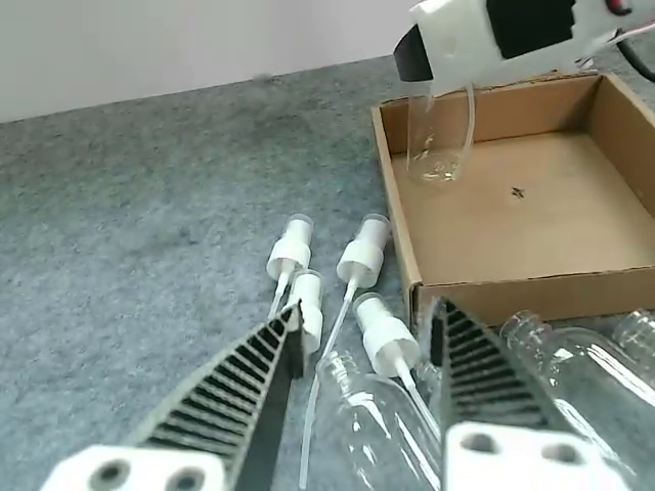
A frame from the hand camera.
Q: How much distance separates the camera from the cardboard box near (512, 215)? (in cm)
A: 27.6
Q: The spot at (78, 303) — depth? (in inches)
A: 10.9
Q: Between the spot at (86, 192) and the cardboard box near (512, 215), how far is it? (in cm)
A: 30.2
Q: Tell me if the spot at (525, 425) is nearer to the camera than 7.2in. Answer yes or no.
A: yes
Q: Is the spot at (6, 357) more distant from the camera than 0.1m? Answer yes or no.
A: yes
